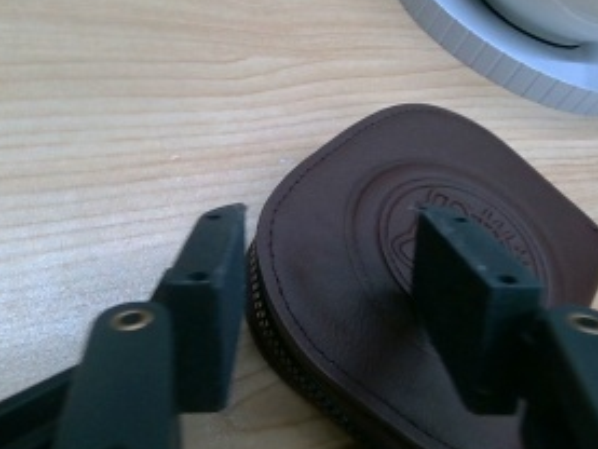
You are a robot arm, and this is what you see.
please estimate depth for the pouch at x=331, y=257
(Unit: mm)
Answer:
It's roughly 113 mm from the lens.
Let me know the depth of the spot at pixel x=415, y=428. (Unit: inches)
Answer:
Looks like 3.9 in.
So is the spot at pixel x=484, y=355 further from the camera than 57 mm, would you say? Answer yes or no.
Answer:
Yes.
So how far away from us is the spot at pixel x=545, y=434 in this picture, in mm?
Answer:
66 mm from the camera.
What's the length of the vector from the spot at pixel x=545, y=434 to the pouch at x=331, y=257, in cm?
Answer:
Best guess: 5.8 cm.
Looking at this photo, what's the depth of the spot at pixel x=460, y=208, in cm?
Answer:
Around 13.5 cm.
